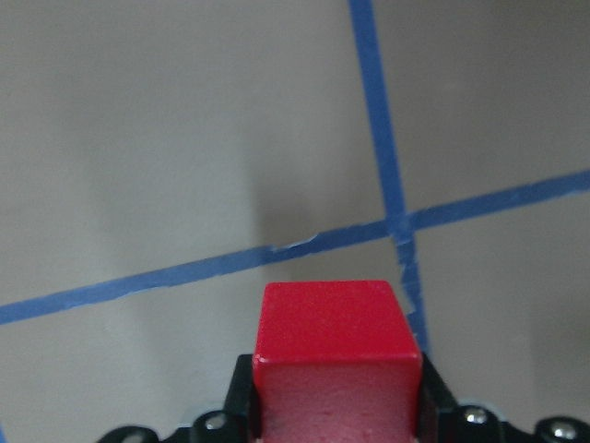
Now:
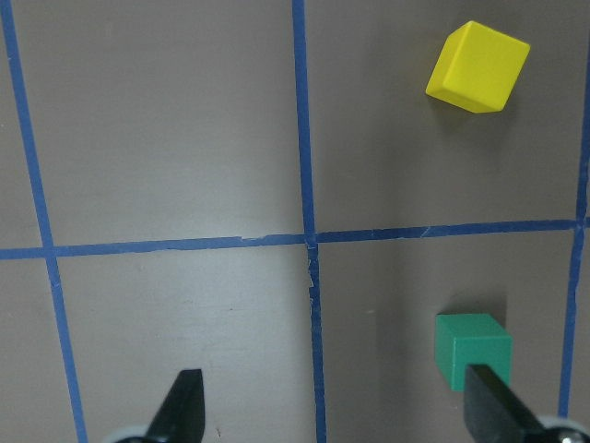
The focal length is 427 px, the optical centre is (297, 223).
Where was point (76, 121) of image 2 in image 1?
out of view
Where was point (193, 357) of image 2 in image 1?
out of view
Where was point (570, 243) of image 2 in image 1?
out of view
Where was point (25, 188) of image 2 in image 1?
out of view
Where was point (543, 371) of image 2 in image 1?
out of view
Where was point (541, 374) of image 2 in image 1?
out of view
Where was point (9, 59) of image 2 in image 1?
out of view
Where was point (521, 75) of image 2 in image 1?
out of view
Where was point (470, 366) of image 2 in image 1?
on the gripper
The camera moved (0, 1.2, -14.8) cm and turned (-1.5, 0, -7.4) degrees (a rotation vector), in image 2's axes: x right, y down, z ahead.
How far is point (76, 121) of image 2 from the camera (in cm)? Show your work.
Same point in image 1: out of view, so can't triangulate
Estimated depth: about 36.3 cm
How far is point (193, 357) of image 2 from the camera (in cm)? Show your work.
Same point in image 1: out of view, so can't triangulate
Estimated depth: about 40.7 cm
